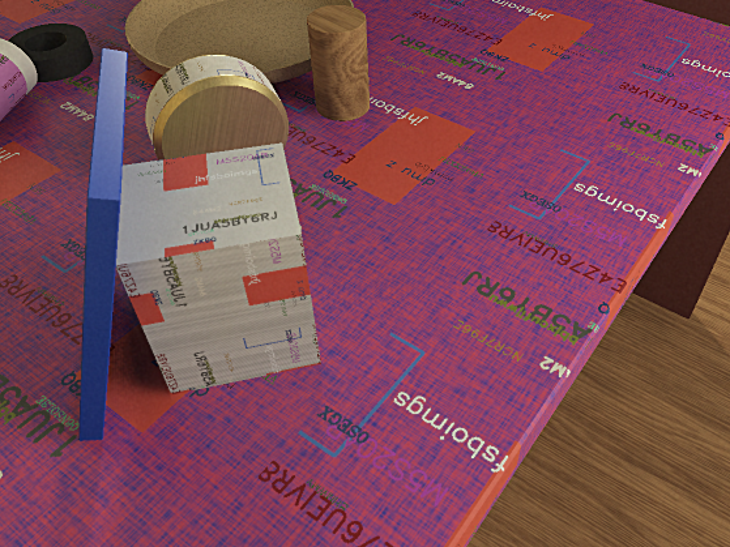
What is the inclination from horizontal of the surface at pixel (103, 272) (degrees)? 90 deg
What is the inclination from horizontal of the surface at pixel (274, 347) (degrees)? 90 deg
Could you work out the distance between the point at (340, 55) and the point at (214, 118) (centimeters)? 11.0 cm
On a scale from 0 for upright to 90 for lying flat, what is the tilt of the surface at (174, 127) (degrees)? 0 deg
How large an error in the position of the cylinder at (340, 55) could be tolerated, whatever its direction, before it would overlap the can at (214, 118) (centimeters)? 4.8 cm
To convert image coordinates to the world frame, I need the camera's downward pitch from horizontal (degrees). 47 deg
